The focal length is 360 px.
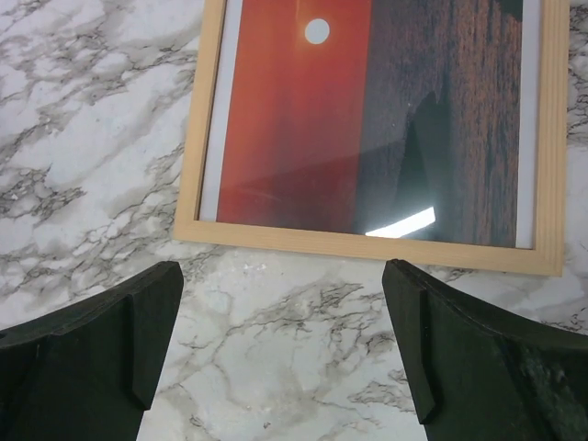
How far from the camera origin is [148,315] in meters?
0.115

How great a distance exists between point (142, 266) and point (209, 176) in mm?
116

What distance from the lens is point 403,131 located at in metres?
0.328

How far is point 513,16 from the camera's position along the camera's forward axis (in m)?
0.329

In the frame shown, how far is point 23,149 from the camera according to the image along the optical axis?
0.409 m

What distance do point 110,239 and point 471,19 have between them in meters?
0.417

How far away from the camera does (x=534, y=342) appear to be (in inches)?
2.51

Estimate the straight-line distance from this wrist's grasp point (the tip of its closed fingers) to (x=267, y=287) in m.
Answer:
0.198

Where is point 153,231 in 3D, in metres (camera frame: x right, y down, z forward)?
(-0.146, 0.010, 0.369)

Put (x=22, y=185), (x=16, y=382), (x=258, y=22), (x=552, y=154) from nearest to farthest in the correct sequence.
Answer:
(x=16, y=382) → (x=552, y=154) → (x=258, y=22) → (x=22, y=185)

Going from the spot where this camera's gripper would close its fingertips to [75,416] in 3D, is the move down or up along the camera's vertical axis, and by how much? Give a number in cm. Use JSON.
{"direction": "down", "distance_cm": 2.3}

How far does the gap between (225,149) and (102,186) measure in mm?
146

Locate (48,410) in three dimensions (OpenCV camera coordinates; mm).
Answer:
(-49, 37, 70)

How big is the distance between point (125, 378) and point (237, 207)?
252mm

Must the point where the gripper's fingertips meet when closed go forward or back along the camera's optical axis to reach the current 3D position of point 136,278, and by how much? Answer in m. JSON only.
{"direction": "back", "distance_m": 0.028}

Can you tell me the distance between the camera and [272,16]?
36.3 cm

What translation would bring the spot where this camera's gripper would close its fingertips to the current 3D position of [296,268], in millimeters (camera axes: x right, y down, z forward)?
(6, 24, 190)

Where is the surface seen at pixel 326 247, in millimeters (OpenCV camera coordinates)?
(27, 23, 326)

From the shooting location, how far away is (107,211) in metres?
0.381

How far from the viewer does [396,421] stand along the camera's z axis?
1.014 ft

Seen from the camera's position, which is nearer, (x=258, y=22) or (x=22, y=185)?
(x=258, y=22)

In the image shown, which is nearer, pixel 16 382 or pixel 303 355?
pixel 16 382

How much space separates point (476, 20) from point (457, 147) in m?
0.126

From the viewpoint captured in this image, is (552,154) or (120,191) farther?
(120,191)

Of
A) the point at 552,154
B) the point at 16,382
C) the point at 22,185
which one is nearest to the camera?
the point at 16,382

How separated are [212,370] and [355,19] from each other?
36.5 centimetres

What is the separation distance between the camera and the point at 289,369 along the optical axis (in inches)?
12.98
